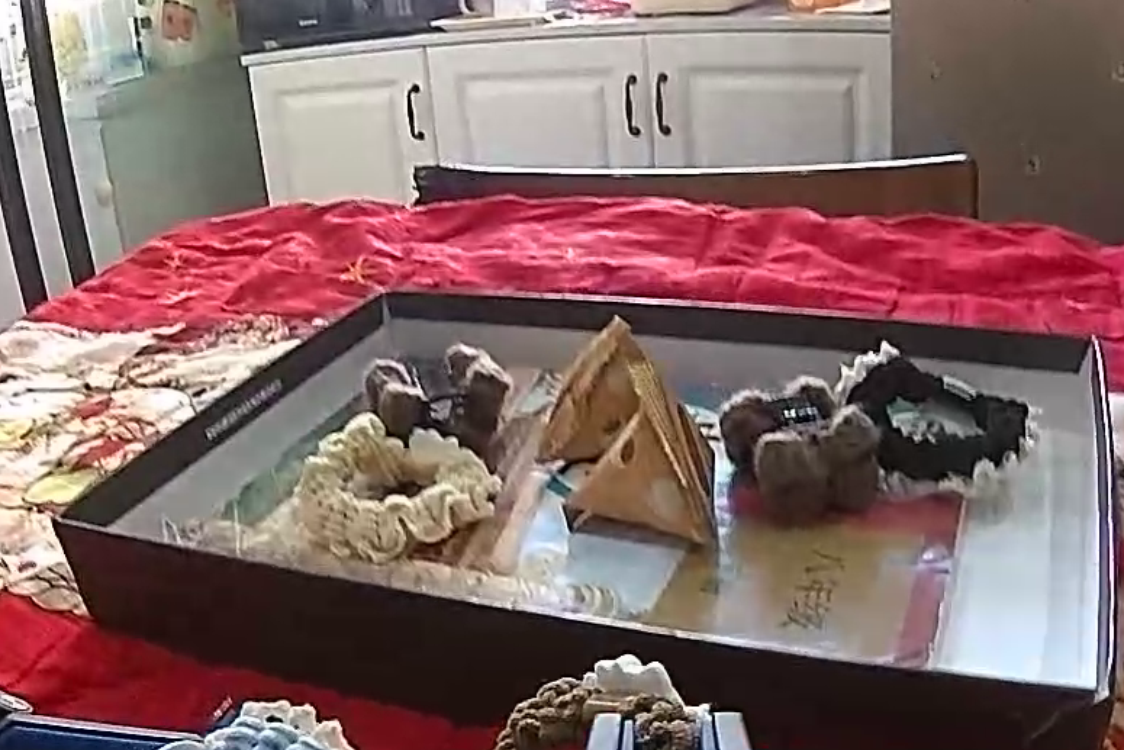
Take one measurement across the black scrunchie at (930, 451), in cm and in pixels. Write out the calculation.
Real span ≈ 6.4 cm
Opposite edges: (844, 391), (1011, 460)
Span in pixels = √((1011 - 844)² + (460 - 391)²) = 181 px
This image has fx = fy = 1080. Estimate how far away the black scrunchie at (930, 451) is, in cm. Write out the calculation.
Distance = focal length × real span / span in pixels = 1080 × 6.4 / 181 = 38.2 cm
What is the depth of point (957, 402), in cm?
39.0
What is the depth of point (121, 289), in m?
0.662
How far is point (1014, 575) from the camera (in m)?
0.317
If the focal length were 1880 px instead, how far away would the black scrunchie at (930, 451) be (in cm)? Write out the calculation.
Distance = focal length × real span / span in pixels = 1880 × 6.4 / 181 = 66.5 cm
